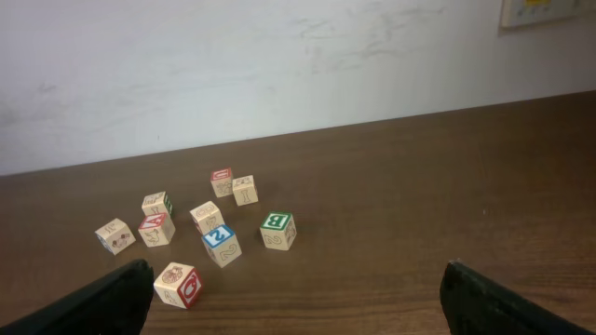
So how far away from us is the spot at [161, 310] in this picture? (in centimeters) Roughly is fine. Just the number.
30

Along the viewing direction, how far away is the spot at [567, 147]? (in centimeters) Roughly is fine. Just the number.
42

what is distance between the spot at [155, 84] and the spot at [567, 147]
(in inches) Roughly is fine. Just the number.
27

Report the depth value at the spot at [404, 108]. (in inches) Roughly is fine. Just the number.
23

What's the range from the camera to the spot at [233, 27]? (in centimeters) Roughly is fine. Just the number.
53

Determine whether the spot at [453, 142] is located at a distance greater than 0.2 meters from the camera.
Yes.

